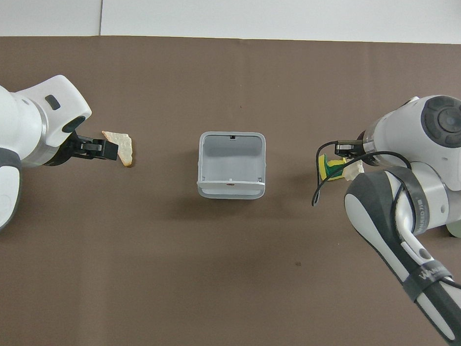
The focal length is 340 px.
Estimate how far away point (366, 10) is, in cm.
95.1
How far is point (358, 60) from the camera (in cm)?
92.6
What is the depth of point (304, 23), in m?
0.94
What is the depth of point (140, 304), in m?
0.83
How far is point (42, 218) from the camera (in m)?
0.85
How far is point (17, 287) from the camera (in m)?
0.82
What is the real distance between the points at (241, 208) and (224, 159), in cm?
13.5
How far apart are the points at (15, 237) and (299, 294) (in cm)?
72.9
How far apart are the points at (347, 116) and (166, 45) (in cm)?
53.2
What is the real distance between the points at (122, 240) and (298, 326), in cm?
48.8
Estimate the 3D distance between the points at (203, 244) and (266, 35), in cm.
59.2
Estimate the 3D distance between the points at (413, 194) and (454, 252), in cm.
54.7
